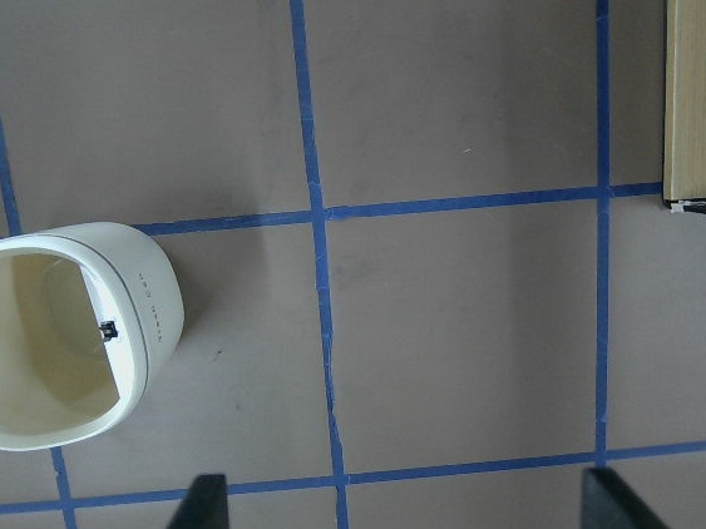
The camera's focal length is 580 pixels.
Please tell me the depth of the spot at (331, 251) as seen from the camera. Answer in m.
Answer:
About 0.472 metres.
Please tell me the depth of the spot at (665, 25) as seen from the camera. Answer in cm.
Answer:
Depth: 44.4 centimetres.
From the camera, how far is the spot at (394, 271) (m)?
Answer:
Close to 0.476 metres.
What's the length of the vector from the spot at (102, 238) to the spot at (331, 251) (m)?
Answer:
Straight line: 0.173 metres.
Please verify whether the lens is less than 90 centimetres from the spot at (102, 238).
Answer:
Yep.
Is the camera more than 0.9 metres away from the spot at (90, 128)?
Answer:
Nope.
